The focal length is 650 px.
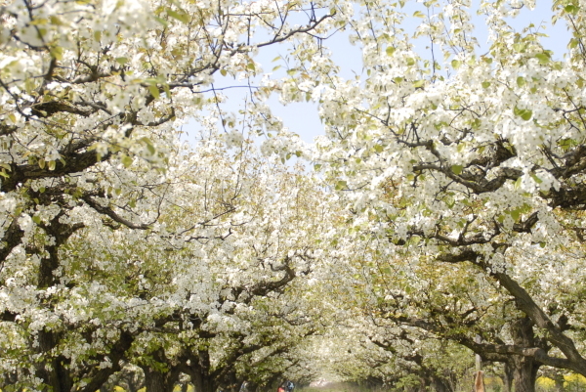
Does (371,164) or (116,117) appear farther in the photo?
(371,164)

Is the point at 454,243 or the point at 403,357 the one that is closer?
the point at 454,243

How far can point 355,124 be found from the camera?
8126mm

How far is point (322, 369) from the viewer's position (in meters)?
67.1

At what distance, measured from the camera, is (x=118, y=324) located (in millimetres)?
13501

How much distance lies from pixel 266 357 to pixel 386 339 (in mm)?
6076

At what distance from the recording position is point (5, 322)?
45.5 feet

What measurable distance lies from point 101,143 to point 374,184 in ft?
12.1

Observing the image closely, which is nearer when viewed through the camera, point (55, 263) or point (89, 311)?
point (89, 311)

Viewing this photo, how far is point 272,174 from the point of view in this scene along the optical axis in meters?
19.8

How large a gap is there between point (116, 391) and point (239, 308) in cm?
3700

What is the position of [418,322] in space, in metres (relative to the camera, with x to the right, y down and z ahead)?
(3.44, 3.45, 17.36)

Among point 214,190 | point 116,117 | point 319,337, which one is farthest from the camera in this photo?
point 319,337

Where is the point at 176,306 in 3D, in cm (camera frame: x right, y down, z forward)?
(-239, 230, 1370)

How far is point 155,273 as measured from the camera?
1559 cm

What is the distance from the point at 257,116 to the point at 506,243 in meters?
6.99

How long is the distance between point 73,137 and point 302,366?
45191 mm

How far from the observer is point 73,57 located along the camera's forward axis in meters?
7.32

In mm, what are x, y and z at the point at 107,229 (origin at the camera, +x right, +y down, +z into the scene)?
(-3539, 655, 12980)

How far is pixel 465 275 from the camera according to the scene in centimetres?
1566

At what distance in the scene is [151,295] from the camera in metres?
15.4

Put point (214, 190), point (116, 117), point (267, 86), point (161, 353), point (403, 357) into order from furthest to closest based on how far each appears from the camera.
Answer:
1. point (403, 357)
2. point (161, 353)
3. point (214, 190)
4. point (267, 86)
5. point (116, 117)

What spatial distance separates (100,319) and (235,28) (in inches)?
260
